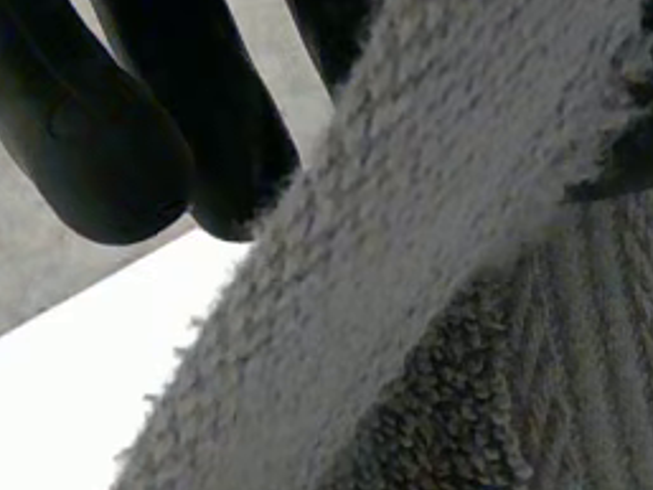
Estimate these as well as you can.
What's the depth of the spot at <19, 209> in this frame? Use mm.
571 mm

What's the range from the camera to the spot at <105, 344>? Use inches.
19.9 in

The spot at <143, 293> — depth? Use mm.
550 mm

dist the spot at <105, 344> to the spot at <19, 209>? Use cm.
11.3 cm

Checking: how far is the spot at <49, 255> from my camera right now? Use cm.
58.1 cm

